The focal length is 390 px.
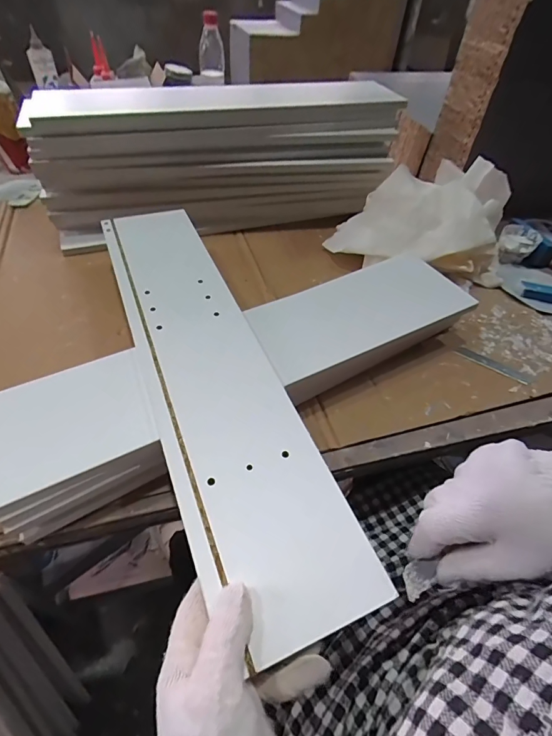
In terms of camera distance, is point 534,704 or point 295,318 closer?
point 534,704

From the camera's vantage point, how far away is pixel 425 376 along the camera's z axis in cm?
49.3

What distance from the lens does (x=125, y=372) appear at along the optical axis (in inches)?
15.12

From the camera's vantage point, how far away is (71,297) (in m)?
0.56

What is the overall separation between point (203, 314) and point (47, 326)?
0.23 m

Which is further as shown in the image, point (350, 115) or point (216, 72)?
point (216, 72)

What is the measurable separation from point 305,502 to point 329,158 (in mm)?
552

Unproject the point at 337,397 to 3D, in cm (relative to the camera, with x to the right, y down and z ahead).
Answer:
(7.2, 3.4, 46.0)

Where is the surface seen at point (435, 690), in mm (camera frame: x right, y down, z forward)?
(77, 155, 186)

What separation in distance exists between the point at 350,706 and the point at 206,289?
0.41 m

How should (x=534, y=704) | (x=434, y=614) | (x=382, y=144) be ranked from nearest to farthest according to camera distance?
(x=534, y=704) < (x=434, y=614) < (x=382, y=144)

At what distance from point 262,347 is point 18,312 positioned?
1.195ft

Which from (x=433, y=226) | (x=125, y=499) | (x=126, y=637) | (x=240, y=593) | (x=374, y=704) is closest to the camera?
(x=240, y=593)

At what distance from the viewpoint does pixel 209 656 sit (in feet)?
0.70

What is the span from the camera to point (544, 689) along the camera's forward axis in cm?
16.1

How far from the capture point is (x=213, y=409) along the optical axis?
34.8cm

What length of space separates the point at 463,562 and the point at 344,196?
627 millimetres

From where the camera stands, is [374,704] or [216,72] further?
[216,72]

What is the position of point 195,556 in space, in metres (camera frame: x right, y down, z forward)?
(-0.056, 0.131, 0.269)

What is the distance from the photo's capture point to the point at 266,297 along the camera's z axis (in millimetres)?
578

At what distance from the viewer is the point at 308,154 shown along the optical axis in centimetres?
61.6

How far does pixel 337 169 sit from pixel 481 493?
570 millimetres

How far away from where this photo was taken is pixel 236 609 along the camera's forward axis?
233 millimetres
